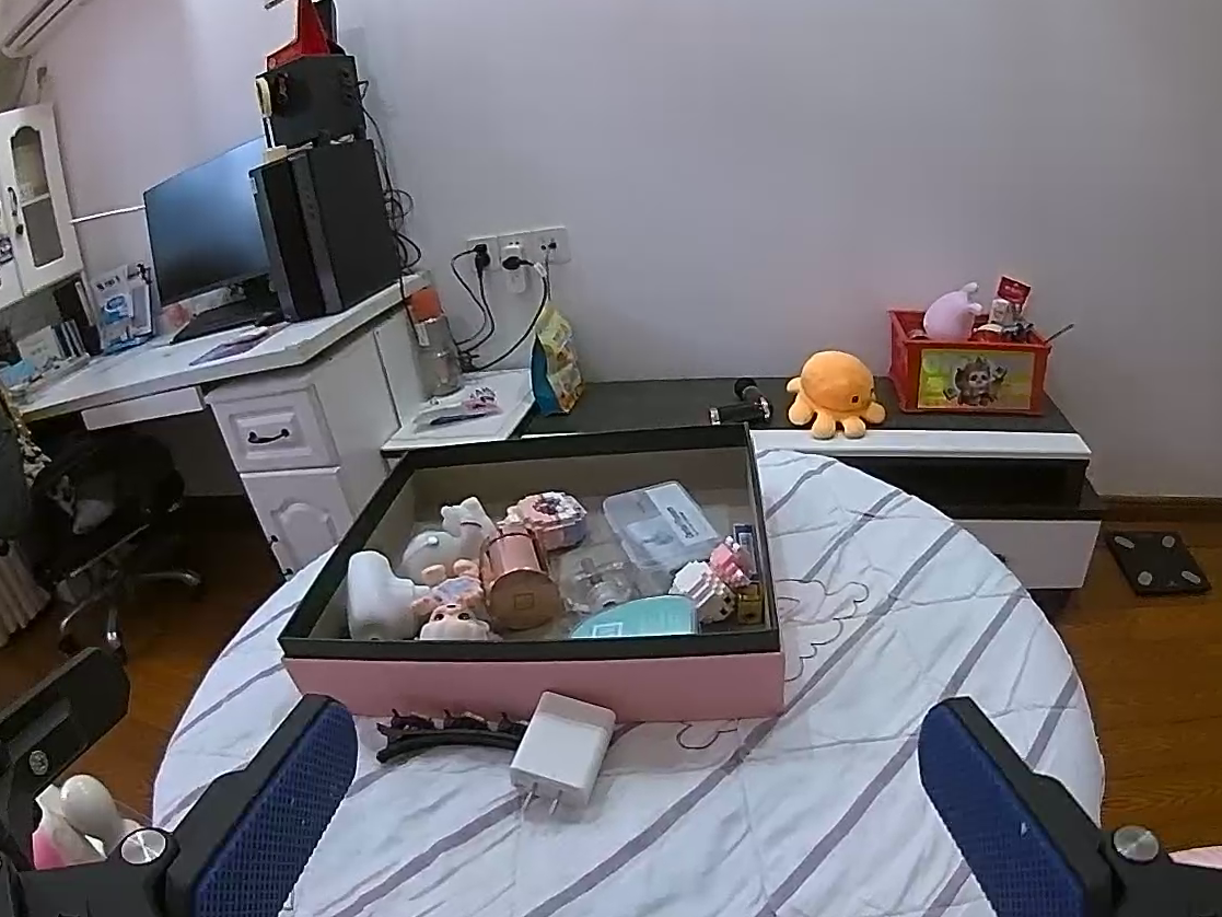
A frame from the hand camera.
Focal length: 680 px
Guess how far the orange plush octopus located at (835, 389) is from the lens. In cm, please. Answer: 123.2 cm
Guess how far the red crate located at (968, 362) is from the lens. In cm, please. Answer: 122.7 cm
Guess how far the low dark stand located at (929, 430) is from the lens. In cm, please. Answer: 122.8 cm
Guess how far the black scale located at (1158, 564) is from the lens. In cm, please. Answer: 133.0 cm
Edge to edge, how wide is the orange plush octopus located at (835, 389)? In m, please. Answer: 0.170 m
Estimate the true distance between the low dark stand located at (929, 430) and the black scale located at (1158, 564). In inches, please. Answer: 31.9 in
